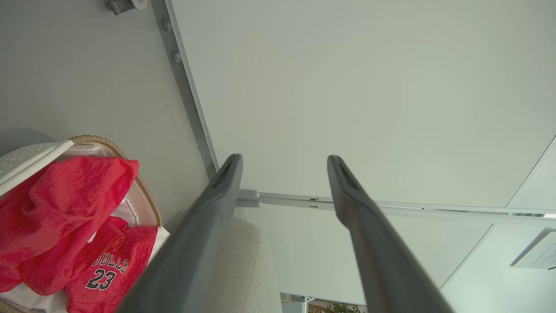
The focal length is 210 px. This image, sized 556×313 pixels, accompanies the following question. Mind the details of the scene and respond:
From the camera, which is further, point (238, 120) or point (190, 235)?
point (238, 120)

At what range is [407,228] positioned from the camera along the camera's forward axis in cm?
89.8

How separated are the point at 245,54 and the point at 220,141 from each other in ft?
1.096

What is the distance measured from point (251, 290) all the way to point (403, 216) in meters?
0.668

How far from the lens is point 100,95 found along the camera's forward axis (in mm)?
460

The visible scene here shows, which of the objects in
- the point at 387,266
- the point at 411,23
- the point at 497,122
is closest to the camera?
the point at 387,266

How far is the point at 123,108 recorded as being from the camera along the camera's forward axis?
1.711 feet

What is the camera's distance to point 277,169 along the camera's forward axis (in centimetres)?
83.9

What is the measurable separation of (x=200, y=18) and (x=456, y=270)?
152.9 cm

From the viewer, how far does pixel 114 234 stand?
1.214 ft

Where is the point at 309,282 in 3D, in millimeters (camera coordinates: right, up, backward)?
(197, -843, -1335)

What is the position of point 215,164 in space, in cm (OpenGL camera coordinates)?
(-25.8, -5.9, -87.0)

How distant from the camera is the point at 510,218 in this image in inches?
30.71

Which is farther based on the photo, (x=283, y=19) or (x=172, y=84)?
(x=172, y=84)

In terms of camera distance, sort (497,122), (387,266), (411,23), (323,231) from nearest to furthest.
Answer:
1. (387,266)
2. (411,23)
3. (497,122)
4. (323,231)

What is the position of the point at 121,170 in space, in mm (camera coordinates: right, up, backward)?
(-265, -35, -351)

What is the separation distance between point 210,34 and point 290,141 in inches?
16.23

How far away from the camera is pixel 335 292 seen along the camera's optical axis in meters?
1.360

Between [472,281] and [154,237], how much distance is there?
1.496 m

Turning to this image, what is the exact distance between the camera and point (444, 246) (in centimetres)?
93.2

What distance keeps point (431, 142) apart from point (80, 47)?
0.943m

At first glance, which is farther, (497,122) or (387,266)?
(497,122)

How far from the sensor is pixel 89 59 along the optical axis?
0.431m
